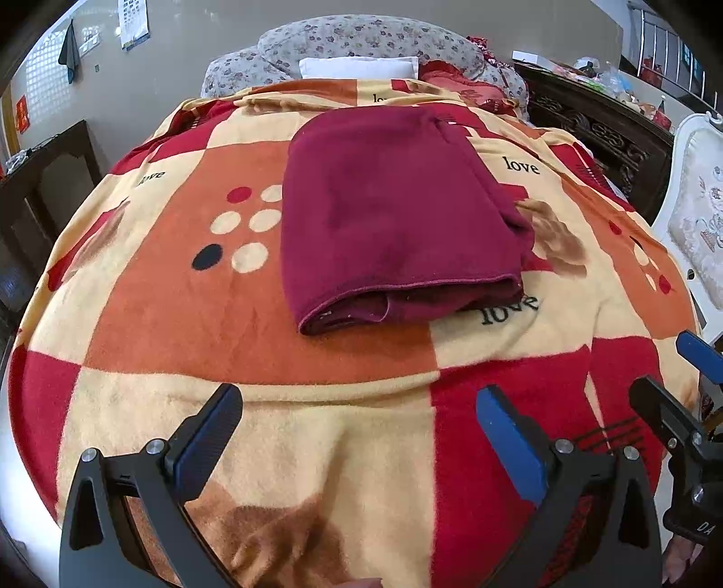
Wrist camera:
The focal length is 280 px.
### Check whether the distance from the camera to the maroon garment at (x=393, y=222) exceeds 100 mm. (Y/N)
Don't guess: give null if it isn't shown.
Y

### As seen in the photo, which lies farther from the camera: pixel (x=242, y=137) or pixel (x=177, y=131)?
Pixel (x=177, y=131)

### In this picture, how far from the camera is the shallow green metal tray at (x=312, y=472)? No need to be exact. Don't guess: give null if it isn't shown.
null

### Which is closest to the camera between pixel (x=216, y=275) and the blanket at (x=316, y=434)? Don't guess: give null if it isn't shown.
The blanket at (x=316, y=434)

